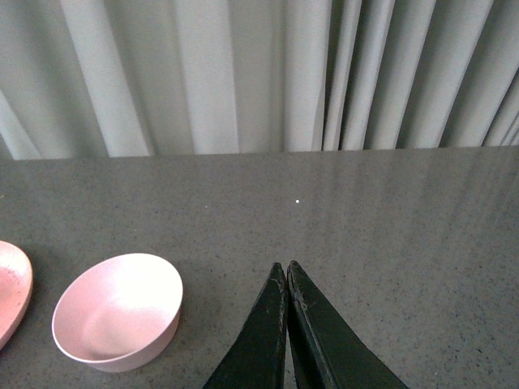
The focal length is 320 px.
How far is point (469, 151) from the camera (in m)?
0.671
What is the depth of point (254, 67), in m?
0.560
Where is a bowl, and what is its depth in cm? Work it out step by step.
Location: (116, 315)
Endpoints: (96, 368), (141, 253)
Size in pixels = sqrt((141 - 96)**2 + (368 - 253)**2) = 123 px
Real size ~ 12.1 cm
Distance from the camera = focal length * real size / size in pixels = 320 * 12.1 / 123 = 31.5 cm
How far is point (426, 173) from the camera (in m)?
0.595
